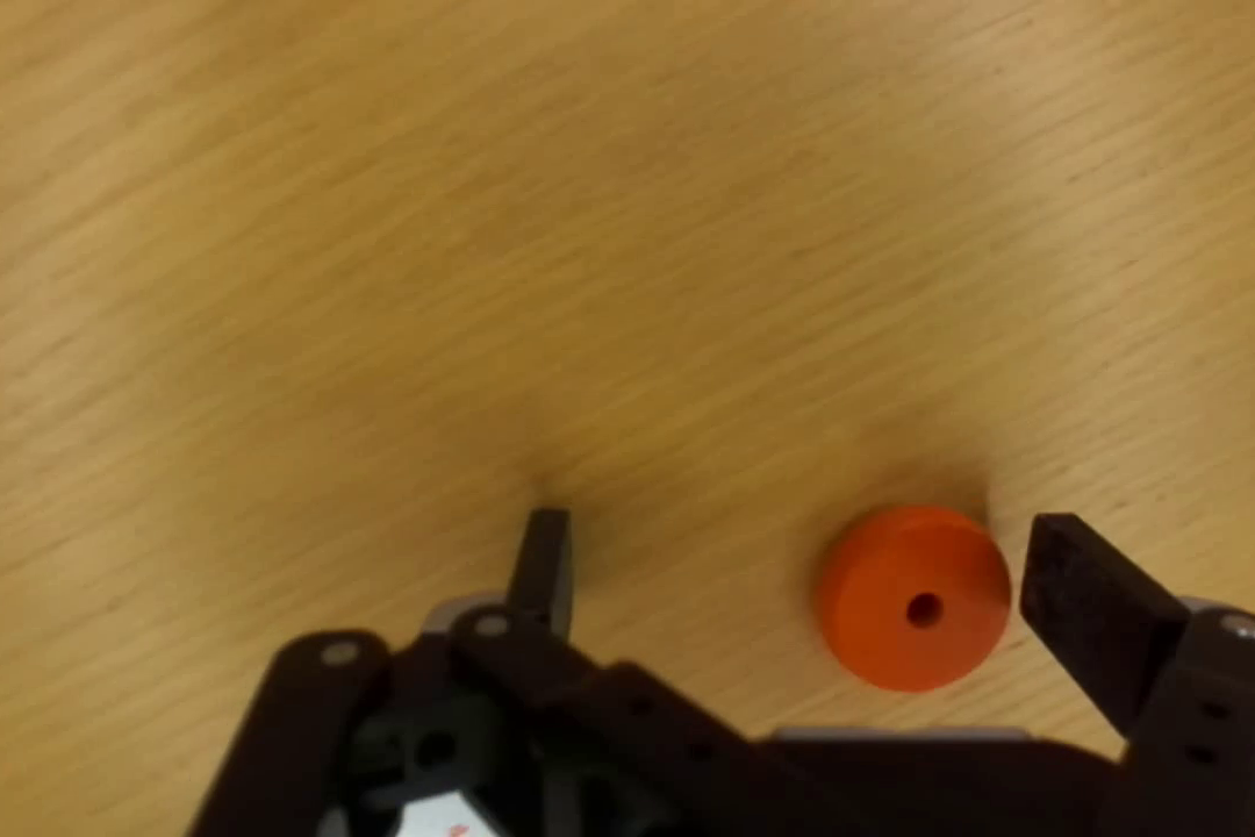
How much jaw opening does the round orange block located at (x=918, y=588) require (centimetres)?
3.7 cm
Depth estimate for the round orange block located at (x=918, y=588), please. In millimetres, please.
163 mm
